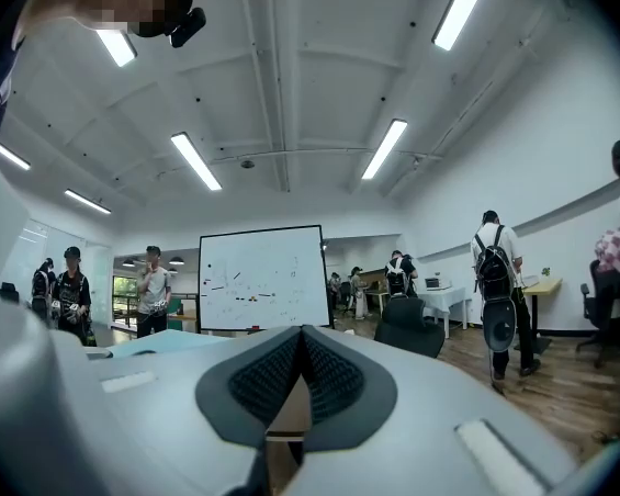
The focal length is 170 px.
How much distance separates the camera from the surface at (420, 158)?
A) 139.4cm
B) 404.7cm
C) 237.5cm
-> C
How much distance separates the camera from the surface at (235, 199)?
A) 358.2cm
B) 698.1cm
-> A
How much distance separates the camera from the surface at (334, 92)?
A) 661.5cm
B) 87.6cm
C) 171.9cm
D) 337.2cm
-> C
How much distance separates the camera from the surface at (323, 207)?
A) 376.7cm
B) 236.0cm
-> A
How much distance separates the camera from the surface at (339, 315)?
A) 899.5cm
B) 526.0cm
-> B
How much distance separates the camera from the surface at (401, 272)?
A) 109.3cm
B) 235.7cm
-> B
